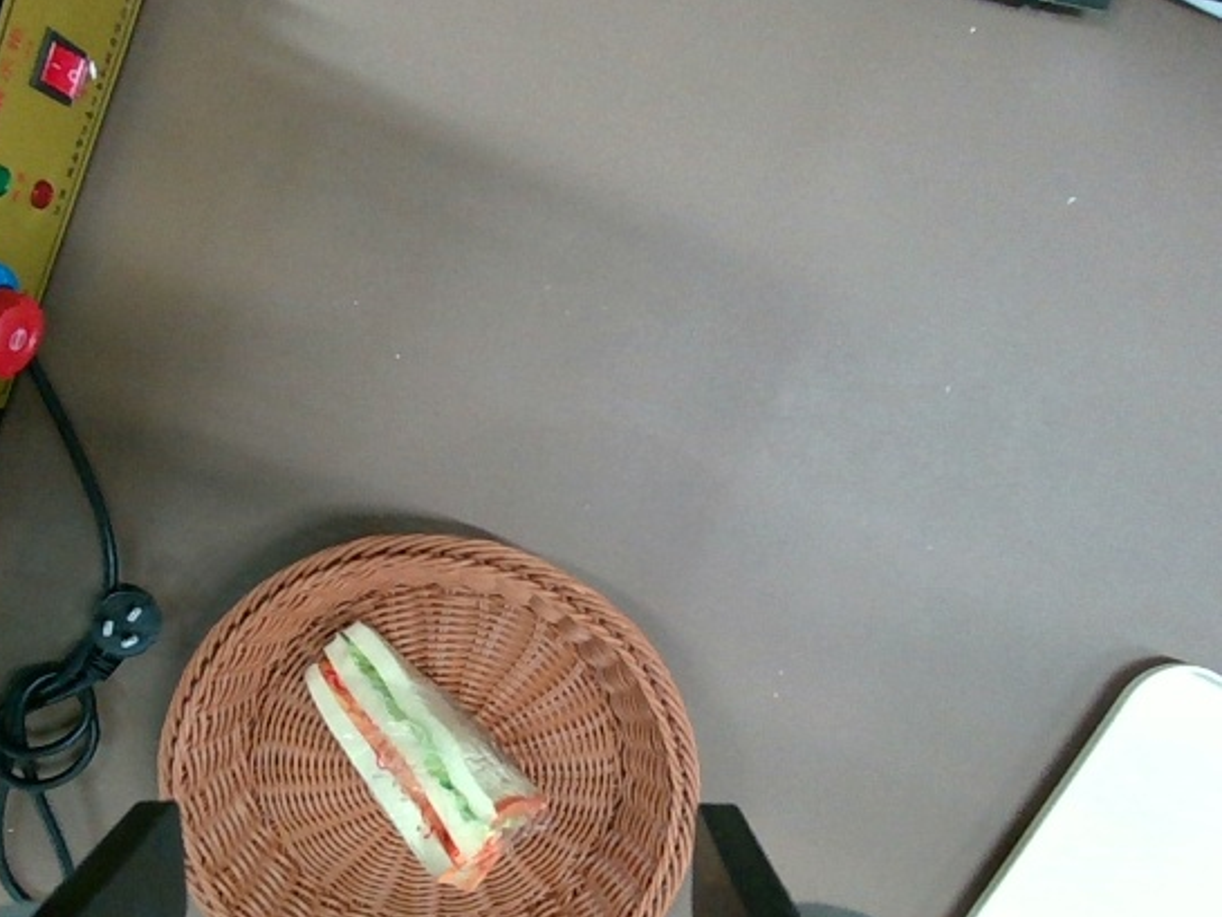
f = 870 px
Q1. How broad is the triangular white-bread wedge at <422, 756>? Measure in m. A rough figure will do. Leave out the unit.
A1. 0.06

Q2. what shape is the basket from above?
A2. Round

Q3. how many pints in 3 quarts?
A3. 6 pints

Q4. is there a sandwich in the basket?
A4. Yes, there's one

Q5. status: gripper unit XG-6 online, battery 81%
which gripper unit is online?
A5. XG-6

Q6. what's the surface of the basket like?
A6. It has a woven texture, with strands radiating out from the middle and a braided rim.

